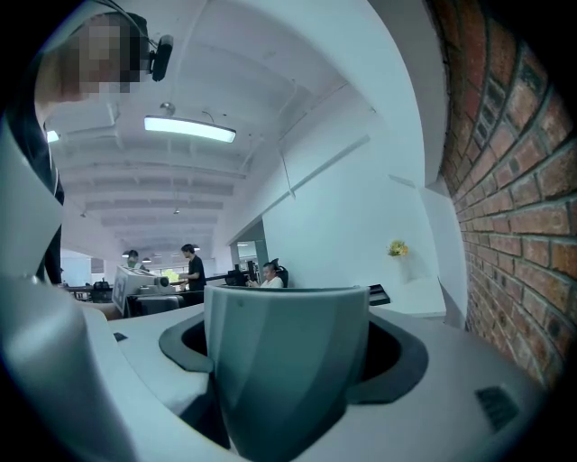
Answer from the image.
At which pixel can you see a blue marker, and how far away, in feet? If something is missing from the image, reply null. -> null
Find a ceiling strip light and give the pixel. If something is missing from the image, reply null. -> (189,128)
